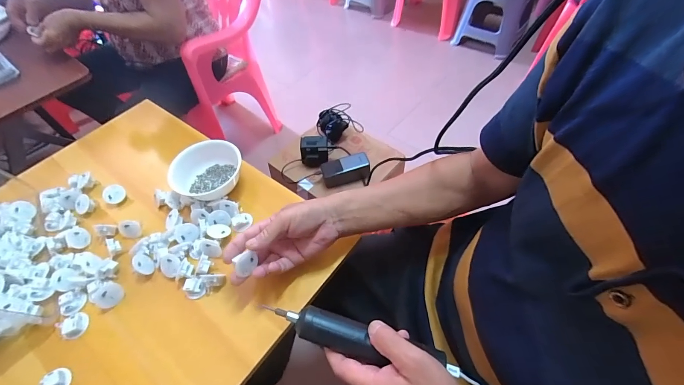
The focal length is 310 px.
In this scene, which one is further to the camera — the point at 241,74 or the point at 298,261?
the point at 241,74

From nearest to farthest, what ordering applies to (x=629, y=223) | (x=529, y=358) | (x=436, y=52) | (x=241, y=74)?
(x=629, y=223), (x=529, y=358), (x=241, y=74), (x=436, y=52)

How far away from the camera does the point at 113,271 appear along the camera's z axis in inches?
17.66

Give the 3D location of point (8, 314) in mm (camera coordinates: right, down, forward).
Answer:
(-390, 142, 366)

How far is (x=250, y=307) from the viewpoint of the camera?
41.7cm

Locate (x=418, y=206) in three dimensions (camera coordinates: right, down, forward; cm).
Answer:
(10.5, 2.0, 42.9)

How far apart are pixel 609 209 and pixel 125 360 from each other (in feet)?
1.737

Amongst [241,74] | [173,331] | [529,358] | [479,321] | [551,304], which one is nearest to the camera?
[551,304]

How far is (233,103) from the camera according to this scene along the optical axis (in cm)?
149.3

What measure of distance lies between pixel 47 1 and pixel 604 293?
1197 mm

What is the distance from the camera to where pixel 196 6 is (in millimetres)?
883

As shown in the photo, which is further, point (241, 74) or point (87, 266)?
point (241, 74)

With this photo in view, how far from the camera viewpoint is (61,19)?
0.709 metres

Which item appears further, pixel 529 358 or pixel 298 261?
pixel 298 261

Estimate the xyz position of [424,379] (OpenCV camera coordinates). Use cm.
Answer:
(7.5, 17.0, 28.5)

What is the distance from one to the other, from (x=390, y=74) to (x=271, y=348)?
1607 millimetres

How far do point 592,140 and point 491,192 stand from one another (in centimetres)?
19.3

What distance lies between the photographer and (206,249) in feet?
1.469

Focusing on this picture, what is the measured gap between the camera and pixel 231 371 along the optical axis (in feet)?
1.242

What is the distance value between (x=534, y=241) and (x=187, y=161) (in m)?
0.515

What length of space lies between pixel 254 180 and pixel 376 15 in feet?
5.758

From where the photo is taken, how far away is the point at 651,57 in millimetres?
201

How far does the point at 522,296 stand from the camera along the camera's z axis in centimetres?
29.5
